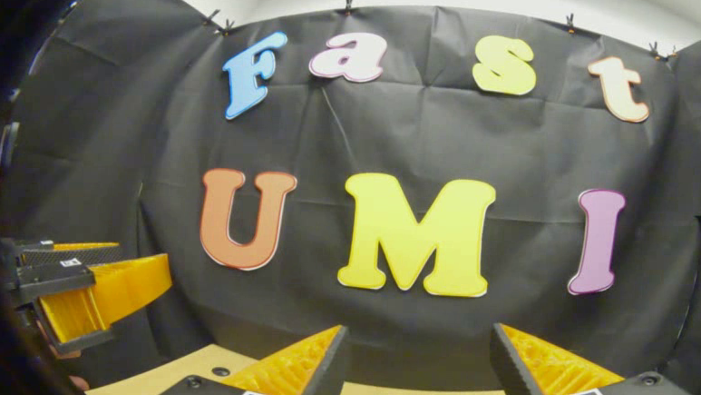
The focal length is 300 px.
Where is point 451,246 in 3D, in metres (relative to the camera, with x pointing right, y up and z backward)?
(0.244, -0.137, -0.670)

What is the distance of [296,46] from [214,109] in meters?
0.339

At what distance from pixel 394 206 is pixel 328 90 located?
414 millimetres

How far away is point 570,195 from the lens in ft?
2.008

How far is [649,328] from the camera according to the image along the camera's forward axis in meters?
0.429

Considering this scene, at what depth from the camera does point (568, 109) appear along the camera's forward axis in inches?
25.57

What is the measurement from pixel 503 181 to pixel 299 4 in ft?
3.350

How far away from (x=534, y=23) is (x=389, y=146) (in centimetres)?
75.9

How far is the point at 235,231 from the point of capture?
75.5 cm

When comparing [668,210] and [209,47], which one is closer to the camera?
[668,210]

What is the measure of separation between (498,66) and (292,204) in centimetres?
74.8

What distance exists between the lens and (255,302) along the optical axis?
29.11 inches

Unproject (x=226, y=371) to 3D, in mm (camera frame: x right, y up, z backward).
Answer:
(-401, -548, -651)

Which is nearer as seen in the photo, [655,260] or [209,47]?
[655,260]

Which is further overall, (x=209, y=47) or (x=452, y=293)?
(x=209, y=47)

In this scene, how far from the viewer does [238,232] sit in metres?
0.755

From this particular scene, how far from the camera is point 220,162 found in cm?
78.4

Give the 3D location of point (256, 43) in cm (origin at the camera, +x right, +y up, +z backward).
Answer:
(-35.8, 59.1, -83.9)

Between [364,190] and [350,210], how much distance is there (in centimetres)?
7.2

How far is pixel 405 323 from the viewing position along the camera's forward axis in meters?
0.669

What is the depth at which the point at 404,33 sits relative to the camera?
0.783 m
